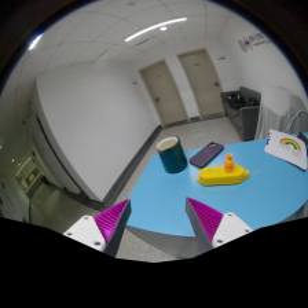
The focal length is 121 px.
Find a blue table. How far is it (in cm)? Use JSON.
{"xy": [172, 200], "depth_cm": 36.6}
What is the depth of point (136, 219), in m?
0.349
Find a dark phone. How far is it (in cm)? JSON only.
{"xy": [208, 154], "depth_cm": 45.8}
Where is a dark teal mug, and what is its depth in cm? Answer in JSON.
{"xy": [171, 154], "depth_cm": 42.8}
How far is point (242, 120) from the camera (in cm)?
127.7
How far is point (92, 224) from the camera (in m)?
0.080
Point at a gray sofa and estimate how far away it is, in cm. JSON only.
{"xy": [245, 113], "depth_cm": 120.6}
